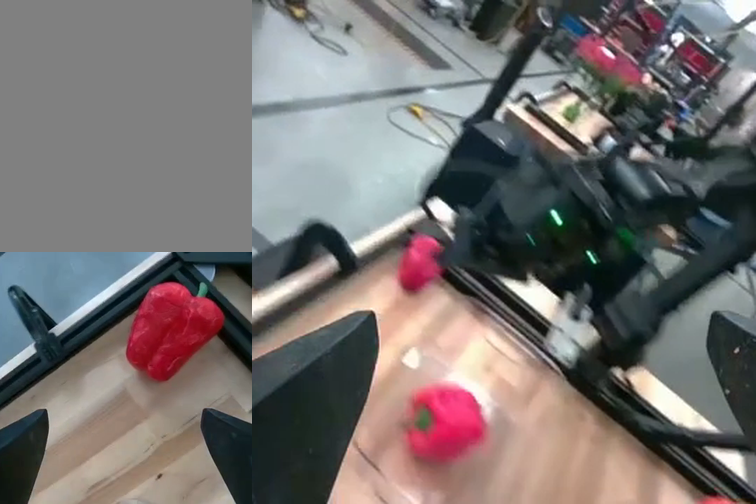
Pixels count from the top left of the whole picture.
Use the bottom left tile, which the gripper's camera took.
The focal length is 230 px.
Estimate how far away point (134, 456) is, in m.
0.216
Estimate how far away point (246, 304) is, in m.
0.218
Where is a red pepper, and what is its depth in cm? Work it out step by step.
Location: (174, 319)
Edge pixels: (131, 364), (198, 297)
Span in the image = √((198 − 131)² + (364 − 297)²) = 95 px
True span ≈ 7.4 cm
Distance from the camera = focal length × true span / span in the image = 230 × 7.4 / 95 = 17.9 cm
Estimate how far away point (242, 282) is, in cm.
22.3
